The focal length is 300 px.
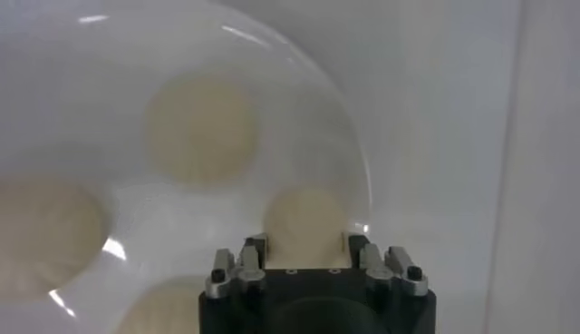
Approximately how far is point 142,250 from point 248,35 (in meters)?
0.195

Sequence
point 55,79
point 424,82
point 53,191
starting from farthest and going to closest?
point 424,82, point 55,79, point 53,191

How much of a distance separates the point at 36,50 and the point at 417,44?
1.074 ft

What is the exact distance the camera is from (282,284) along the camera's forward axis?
0.151 metres

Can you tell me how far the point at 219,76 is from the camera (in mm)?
234

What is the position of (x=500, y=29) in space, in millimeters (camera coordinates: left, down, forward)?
(-226, -153, 324)

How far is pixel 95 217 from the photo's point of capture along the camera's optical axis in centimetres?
24.3

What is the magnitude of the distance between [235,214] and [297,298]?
136 millimetres

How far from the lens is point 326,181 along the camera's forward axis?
277 millimetres

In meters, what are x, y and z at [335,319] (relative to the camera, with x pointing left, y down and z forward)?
(-0.018, 0.062, 0.124)

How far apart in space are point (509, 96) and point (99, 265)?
44.3cm

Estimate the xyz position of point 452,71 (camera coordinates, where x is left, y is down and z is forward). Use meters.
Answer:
(-0.165, -0.102, 0.309)

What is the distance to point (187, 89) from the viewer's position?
23.1 centimetres

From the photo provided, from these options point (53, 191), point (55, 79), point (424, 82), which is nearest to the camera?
point (53, 191)

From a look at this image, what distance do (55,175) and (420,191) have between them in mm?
319

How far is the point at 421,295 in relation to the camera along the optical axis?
0.144m

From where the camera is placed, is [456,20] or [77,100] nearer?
[77,100]

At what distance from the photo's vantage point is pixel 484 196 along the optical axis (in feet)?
1.095

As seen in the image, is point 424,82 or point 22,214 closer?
point 22,214

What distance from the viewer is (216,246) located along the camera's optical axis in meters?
0.260

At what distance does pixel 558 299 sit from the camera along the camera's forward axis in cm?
30.2

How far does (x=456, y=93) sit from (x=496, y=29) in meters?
0.088

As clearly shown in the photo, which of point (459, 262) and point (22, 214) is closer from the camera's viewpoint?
point (22, 214)
